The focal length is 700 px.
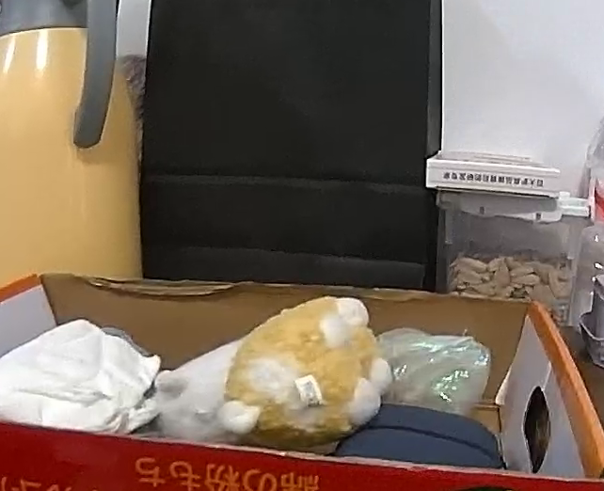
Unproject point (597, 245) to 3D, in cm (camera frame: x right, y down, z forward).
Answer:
(25.8, -0.9, 57.8)

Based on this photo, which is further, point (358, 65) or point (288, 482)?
point (358, 65)

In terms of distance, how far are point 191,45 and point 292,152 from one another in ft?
0.449

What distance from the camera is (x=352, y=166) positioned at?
567 mm

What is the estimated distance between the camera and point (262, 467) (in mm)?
200

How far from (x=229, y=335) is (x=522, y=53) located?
15.53 inches

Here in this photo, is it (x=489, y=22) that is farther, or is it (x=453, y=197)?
(x=489, y=22)

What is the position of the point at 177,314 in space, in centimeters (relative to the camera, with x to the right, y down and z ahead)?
(-8.1, 4.4, 44.8)

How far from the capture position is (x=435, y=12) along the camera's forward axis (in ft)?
1.786

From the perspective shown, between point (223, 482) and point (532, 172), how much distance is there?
0.364 metres

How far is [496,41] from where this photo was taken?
2.065 ft

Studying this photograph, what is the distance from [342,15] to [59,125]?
0.238 meters

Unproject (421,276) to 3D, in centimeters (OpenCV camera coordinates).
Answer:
(9.6, 2.3, 55.8)

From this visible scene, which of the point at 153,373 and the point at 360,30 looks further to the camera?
the point at 360,30

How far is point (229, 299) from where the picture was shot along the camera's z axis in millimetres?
439

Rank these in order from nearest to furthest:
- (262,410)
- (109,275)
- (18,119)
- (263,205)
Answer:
(262,410)
(18,119)
(109,275)
(263,205)

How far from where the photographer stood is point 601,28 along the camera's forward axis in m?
0.599

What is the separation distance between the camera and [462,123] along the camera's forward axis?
65.0cm

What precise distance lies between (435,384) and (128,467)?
189 millimetres

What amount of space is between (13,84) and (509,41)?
17.02 inches

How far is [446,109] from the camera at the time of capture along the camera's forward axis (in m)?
0.651

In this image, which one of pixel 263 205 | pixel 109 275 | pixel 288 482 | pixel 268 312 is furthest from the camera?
pixel 263 205

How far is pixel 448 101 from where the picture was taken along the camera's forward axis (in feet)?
2.132
